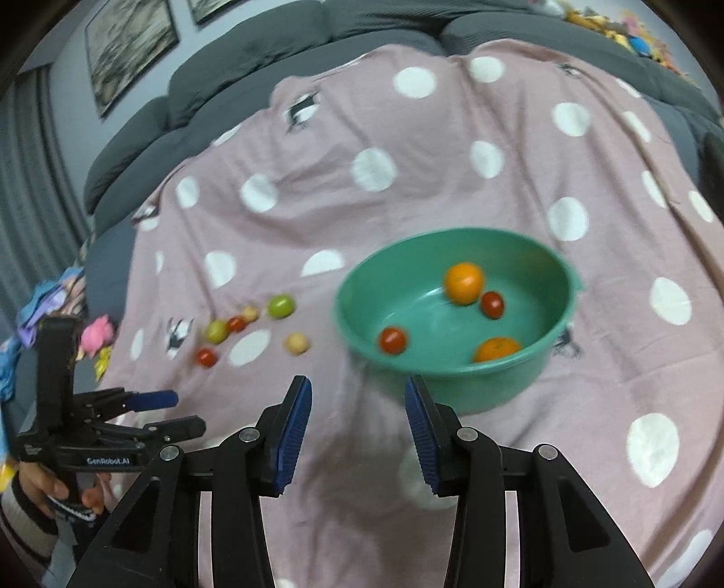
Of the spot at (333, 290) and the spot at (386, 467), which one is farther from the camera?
spot at (333, 290)

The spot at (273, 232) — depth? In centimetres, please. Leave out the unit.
46.4

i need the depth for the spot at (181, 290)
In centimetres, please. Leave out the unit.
44.7

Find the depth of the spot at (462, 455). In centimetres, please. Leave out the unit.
6.9

